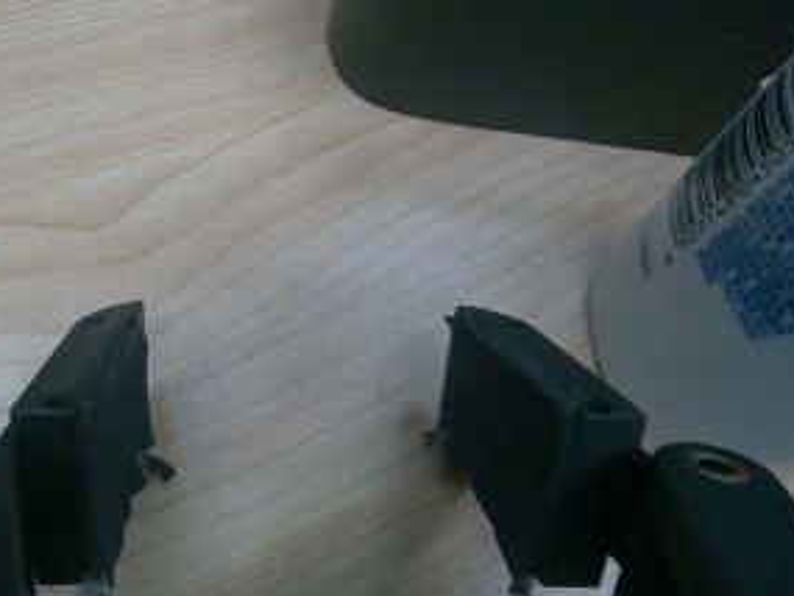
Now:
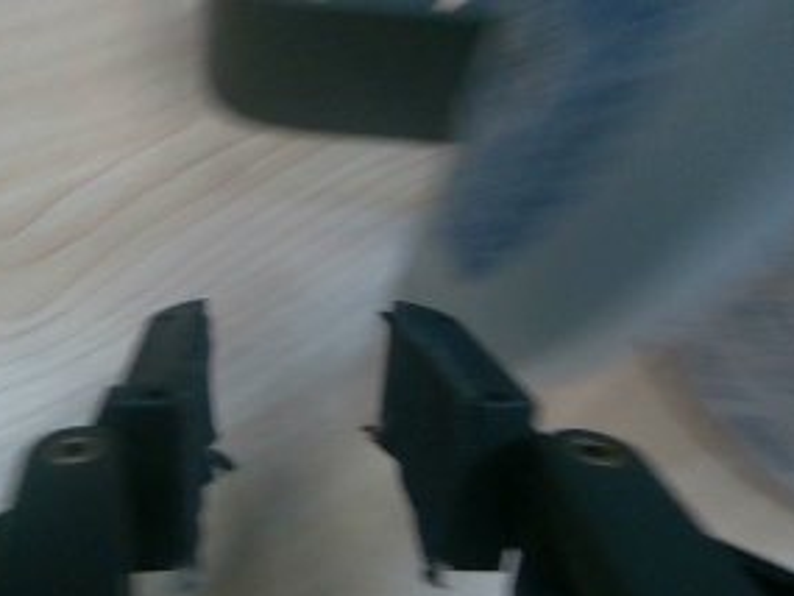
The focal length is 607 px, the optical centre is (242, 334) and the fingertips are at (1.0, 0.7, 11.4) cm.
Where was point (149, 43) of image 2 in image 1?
[266, 6]
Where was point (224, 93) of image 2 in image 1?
[341, 72]
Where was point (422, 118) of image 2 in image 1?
[586, 116]
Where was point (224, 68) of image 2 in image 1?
[341, 42]
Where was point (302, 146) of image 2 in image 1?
[452, 137]
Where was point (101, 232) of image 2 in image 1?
[215, 225]
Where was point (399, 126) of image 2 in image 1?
[560, 125]
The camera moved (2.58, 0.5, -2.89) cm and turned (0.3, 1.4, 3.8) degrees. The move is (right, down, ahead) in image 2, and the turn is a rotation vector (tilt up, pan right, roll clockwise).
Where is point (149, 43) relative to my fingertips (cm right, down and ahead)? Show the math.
Same point in image 1: (266, 6)
Lens distortion: small
Corrected for the turn = (266, 6) rotated by (-0.3, -1.4, -3.8) degrees = (230, 10)
Shift in x = 230 - 149 = 81 px
Pixels from centre = 230 - 242 = -12 px
Depth = (focal length · move right - pixels from centre · move ahead) / shift = (607 · 2.58 - (-12) · (-2.89)) / 81 = (1566.06 - 34.68) / 81 = 1531.38 / 81 = 18.9 cm
Right of the camera = (x - centre x) · depth / focal length = (149 - 242) · 18.9 / 607 = -2.9 cm
Down from the camera = (y - centre y) · depth / focal length = (43 - 334) · 18.9 / 607 = -9.1 cm
From the fingertips = (right, down, depth) - fingertips = (-2.9, -9.1, 18.9) - (1.0, 0.7, 11.4) = (-3.9, -9.8, 7.5) cm
Would closing now pinch that exact spot? no
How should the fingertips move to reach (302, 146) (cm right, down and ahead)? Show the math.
Same point in image 1: (452, 137)
Lens distortion: small
Corrected for the turn = (452, 137) rotated by (-0.3, -1.4, -3.8) degrees = (422, 129)
Shift in x = 422 - 302 = 120 px
Pixels from centre = 422 - 242 = 180 px
Depth = (focal length · move right - pixels from centre · move ahead) / shift = (607 · 2.58 - 180 · (-2.89)) / 120 = (1566.06 - (-520.2)) / 120 = 2086.26 / 120 = 17.4 cm
Right of the camera = (x - centre x) · depth / focal length = (302 - 242) · 17.4 / 607 = 1.7 cm
Down from the camera = (y - centre y) · depth / focal length = (146 - 334) · 17.4 / 607 = -5.4 cm
From the fingertips = (right, down, depth) - fingertips = (1.7, -5.4, 17.4) - (1.0, 0.7, 11.4) = (0.7, -6.1, 6.0) cm
Would closing now pinch that exact spot? no
